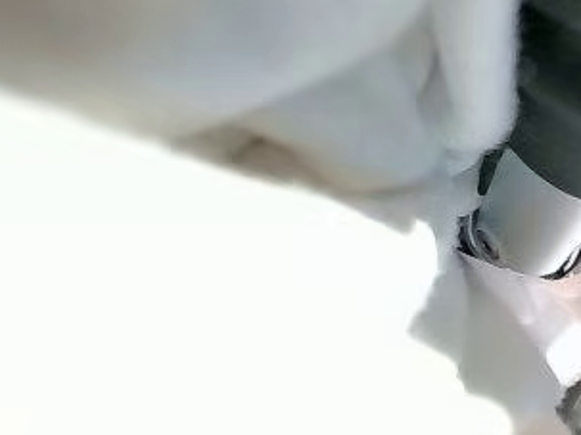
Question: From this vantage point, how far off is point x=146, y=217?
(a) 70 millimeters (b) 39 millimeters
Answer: a

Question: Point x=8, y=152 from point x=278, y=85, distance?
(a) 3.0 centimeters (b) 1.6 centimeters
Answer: a

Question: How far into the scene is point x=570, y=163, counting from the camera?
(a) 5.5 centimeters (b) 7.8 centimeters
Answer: b

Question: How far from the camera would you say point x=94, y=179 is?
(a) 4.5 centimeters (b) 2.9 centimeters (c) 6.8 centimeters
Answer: c

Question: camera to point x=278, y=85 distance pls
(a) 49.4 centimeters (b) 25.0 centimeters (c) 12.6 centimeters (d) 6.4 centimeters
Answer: d

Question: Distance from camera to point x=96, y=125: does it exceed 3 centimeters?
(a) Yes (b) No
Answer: a

